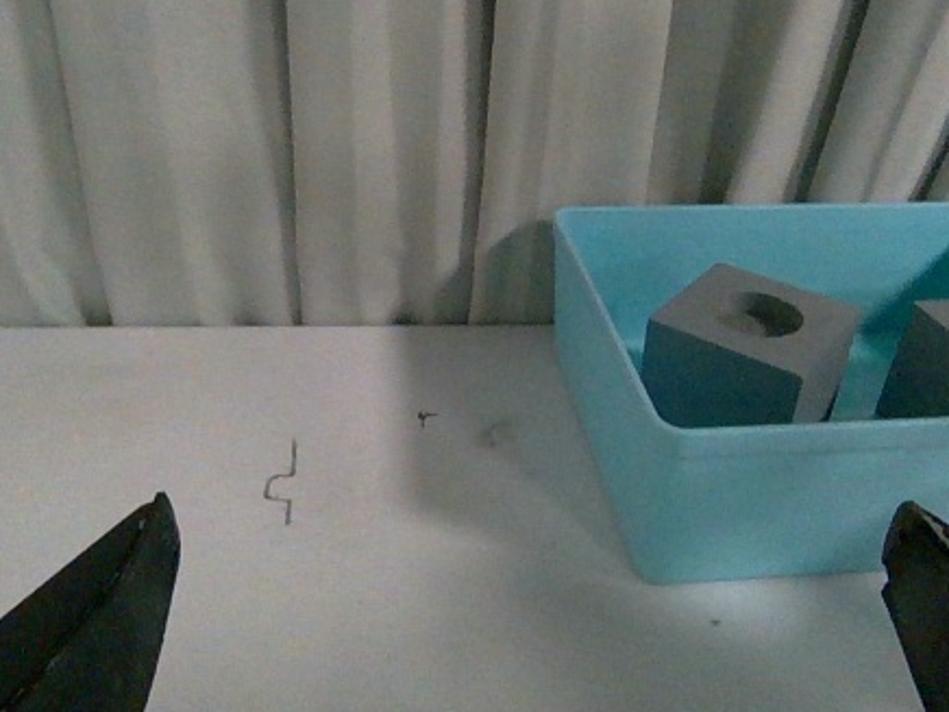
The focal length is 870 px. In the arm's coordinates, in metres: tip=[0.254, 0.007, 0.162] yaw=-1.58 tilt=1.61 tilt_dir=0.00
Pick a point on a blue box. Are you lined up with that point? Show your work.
Blue box: pixel (767, 499)
Where the gripper would land if lowered straight down: below the image
Error right in the image ≈ 0.149 m
Error up in the image ≈ 0.232 m
Image right, in the arm's axes = (cos(yaw), sin(yaw)) = (cos(-1.58), sin(-1.58)) = (-0.009, -1.000)
Image up, in the arm's axes = (-sin(yaw), cos(yaw)) = (1.000, -0.009)
Move = error right · image right + error up · image up = 0.149 · (-0.009, -1.000) + 0.232 · (1.000, -0.009) = (0.231, -0.151) m
Target = tip + move = (0.254, 0.007) + (0.231, -0.151) = (0.485, -0.144) m
Length of the move = √(0.231² + (-0.151)²) = 0.276 m
Lined up (within 0.02 m)? 0.276 ≥ 0.02, so no
